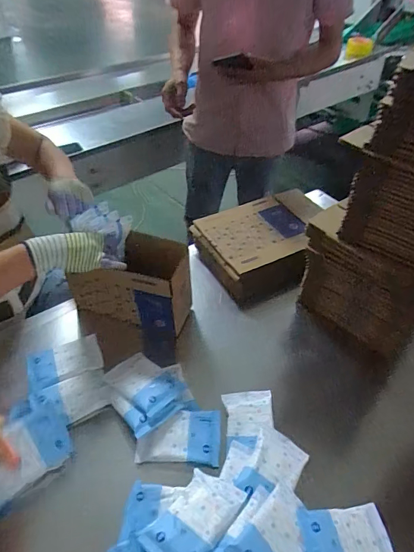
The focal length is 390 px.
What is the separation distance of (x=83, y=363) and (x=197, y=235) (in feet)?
1.340

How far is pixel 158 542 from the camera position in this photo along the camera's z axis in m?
0.505

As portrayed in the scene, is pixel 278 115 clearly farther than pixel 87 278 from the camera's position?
Yes

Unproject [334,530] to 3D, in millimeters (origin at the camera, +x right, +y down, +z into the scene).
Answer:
(176, 350, 541)

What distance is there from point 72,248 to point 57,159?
0.376 m

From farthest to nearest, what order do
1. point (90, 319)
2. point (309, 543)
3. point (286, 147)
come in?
point (286, 147)
point (90, 319)
point (309, 543)

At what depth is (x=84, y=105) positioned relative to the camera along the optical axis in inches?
54.19

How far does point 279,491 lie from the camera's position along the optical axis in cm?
56.2

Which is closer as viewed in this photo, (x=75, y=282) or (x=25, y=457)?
(x=25, y=457)

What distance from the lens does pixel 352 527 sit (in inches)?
21.81

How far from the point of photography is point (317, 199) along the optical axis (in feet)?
3.655

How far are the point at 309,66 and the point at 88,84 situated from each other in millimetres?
996

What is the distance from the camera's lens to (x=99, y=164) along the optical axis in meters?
1.272

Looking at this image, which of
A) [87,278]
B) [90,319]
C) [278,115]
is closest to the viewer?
[87,278]

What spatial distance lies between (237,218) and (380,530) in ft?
2.215

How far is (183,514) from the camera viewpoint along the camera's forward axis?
0.534 metres

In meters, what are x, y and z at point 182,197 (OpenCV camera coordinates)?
(-0.118, -0.378, 1.883)

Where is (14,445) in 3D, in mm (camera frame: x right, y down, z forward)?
(-281, 248, 573)

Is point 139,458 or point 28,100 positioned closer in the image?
point 139,458

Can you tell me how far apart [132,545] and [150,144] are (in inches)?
45.17

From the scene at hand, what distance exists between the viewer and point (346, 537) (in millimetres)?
545

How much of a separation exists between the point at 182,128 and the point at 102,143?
0.937 ft

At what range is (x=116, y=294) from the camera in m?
0.768
